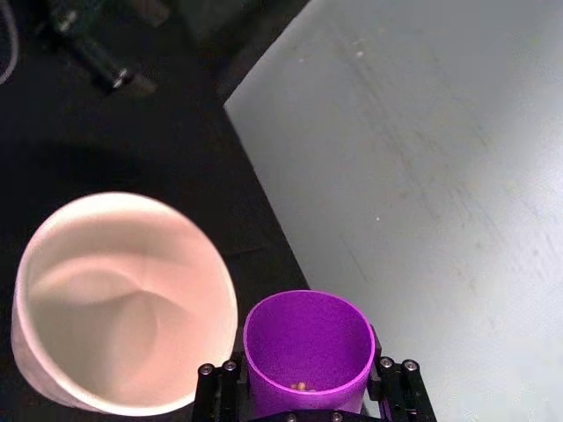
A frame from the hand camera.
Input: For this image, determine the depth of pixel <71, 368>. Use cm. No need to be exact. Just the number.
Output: 21
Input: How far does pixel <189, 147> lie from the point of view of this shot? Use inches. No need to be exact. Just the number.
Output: 17
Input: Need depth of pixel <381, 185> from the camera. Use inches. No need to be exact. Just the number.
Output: 28
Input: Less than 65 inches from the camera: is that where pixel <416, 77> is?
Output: Yes.
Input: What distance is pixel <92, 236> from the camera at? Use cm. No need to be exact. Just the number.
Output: 23
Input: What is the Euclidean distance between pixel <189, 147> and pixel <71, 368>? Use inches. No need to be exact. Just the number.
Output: 11
